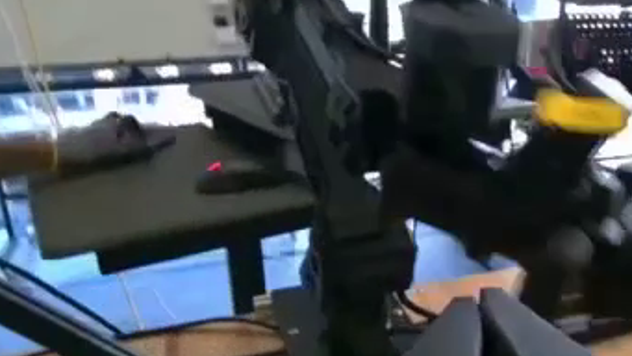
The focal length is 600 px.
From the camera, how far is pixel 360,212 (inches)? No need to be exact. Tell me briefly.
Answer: The depth is 19 inches.
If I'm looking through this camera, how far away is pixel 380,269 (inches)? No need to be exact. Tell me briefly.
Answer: It's 19 inches away.
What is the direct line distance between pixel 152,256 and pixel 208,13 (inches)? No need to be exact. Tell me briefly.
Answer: About 89 inches, straight-line.
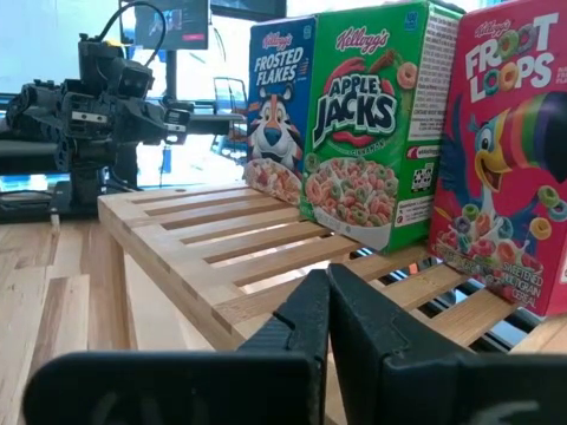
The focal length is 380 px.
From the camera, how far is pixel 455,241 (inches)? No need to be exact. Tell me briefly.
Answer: The depth is 7 inches.
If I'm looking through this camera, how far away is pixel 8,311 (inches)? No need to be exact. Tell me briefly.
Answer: It's 16 inches away.
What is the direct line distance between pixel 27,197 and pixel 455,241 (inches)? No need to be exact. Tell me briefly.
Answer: About 31 inches, straight-line.
